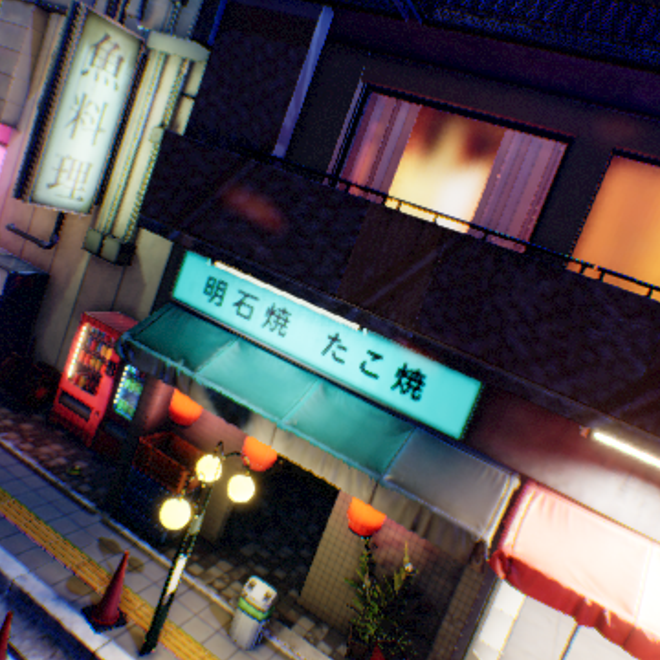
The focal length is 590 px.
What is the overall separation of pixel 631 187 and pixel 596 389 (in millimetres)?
2771

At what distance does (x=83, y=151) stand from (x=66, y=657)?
7.84 meters

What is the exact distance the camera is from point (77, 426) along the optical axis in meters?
10.4

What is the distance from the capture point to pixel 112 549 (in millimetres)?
8091

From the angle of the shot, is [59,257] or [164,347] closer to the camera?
[164,347]

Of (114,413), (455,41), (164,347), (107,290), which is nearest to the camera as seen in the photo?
(455,41)

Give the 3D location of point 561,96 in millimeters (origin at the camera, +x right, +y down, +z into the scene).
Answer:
(2573, -2607, 6274)

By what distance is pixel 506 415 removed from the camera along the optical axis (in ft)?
21.1

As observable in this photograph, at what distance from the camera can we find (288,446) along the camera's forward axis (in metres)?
6.76

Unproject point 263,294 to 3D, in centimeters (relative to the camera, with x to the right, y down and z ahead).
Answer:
(-86, -49, 765)

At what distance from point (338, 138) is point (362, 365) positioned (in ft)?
9.70

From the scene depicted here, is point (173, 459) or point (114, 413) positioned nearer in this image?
point (173, 459)

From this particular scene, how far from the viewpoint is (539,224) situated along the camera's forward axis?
646 cm

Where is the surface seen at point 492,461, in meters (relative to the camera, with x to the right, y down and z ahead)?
(1.80, 1.43, 6.55)

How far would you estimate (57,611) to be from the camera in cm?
681

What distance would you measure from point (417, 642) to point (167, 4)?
36.8 ft

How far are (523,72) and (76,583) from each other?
7.80 meters

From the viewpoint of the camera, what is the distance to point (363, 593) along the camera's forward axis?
797 cm

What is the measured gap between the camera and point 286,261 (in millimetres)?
6327

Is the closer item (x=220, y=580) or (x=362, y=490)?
(x=362, y=490)

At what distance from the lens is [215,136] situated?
6846 millimetres

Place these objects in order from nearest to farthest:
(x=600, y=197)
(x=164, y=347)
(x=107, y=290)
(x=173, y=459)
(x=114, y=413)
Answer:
(x=600, y=197)
(x=164, y=347)
(x=173, y=459)
(x=114, y=413)
(x=107, y=290)

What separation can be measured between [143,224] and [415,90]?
3.72m
